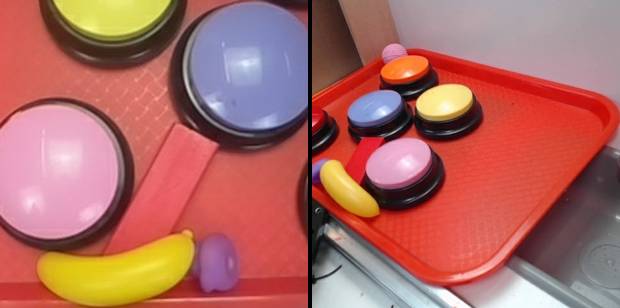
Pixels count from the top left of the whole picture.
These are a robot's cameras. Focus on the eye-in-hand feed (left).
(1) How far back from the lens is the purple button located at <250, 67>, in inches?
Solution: 10.5 in
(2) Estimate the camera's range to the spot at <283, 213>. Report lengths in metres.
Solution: 0.294 m
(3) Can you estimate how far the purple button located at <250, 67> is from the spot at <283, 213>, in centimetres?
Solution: 9.0 cm
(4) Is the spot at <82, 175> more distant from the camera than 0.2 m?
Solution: Yep
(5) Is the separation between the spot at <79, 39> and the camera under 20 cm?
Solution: Nope
